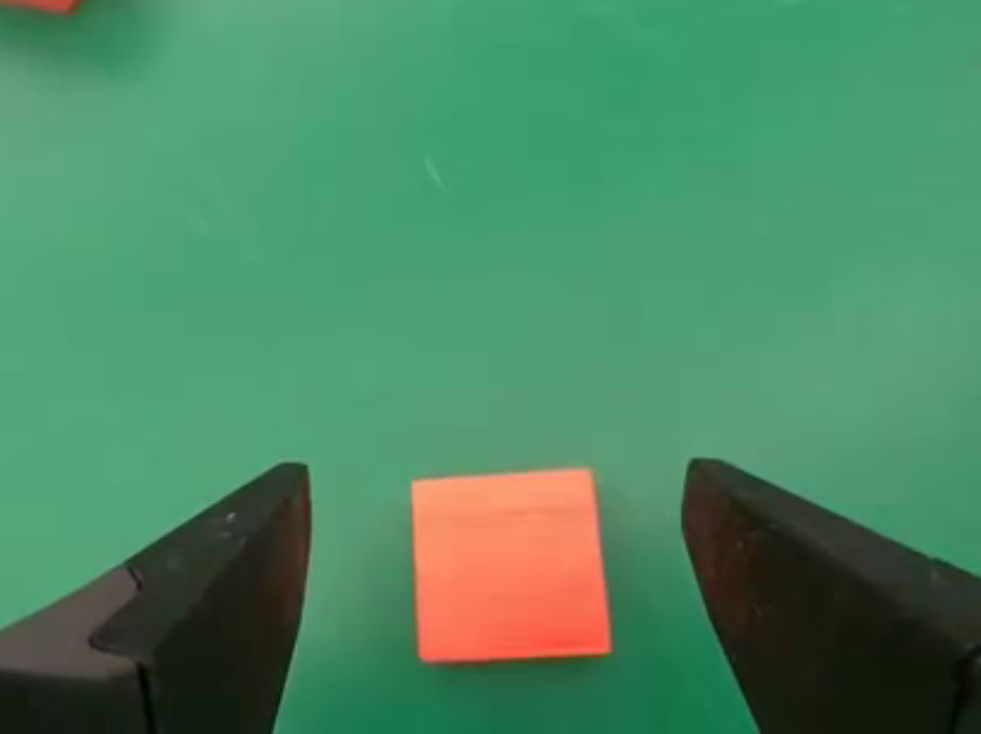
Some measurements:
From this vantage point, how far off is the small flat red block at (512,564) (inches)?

5.0 in

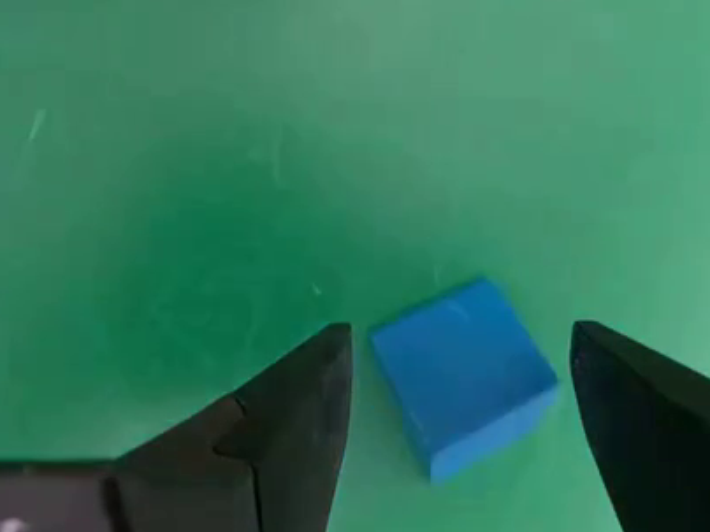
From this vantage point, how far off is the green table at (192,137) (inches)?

4.3 in

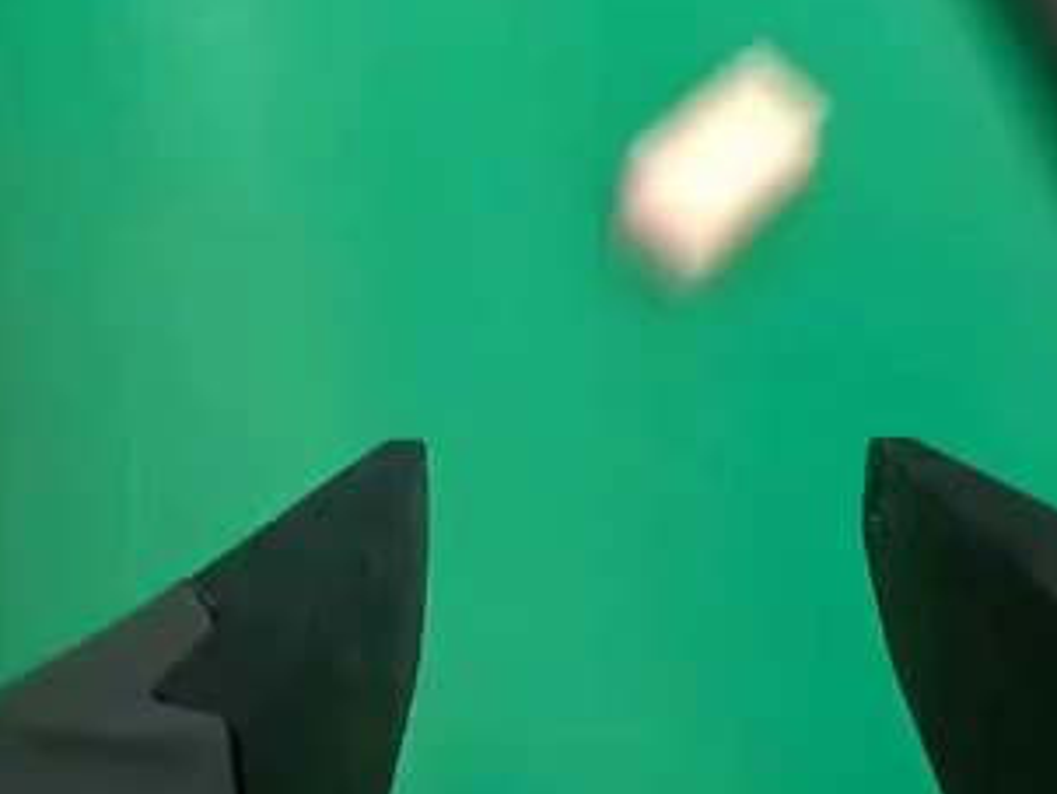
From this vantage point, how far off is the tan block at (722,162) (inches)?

12.4 in

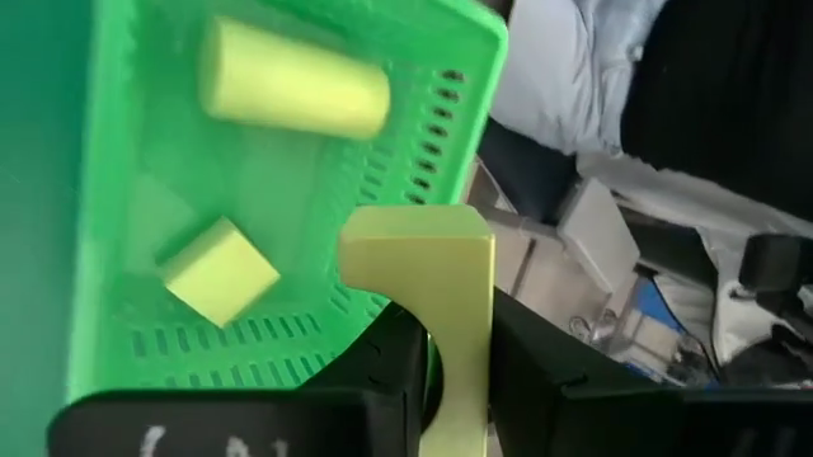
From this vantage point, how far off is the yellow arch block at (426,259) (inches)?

3.2 in

